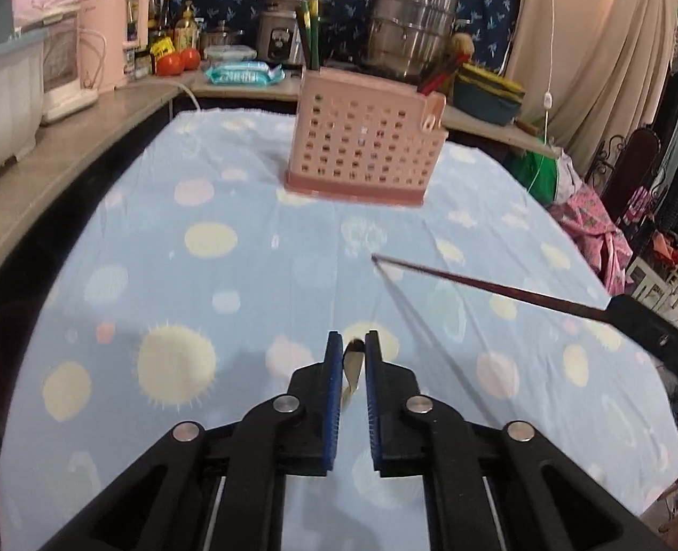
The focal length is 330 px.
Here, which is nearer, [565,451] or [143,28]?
[565,451]

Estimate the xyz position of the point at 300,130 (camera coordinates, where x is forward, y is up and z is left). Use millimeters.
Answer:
(339, 161, 44)

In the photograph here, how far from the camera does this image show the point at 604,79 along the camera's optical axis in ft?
2.813

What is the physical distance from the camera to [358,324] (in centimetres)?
26.7

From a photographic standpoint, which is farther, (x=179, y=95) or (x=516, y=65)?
(x=516, y=65)

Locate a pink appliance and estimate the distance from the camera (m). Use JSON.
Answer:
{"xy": [112, 42], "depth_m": 0.451}

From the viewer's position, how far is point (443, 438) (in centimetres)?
6.7

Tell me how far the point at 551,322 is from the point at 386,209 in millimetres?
238

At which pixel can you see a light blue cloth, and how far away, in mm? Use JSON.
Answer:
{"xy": [225, 282], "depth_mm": 270}

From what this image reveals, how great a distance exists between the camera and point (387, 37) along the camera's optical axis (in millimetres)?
774

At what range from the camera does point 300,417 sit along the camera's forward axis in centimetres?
7.8

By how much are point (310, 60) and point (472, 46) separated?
3.178ft

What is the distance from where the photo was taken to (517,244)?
1.318 ft

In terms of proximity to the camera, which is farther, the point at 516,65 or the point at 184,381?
the point at 516,65

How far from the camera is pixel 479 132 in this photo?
2.517 ft

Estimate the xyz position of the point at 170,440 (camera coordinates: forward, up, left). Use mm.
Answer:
(65, -41, 41)

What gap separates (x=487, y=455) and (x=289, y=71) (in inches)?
41.92

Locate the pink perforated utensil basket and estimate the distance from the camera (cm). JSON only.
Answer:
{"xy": [361, 149], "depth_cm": 35.5}

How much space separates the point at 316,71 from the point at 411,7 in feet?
2.366

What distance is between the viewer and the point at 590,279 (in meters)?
0.384

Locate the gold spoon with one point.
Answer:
(351, 370)
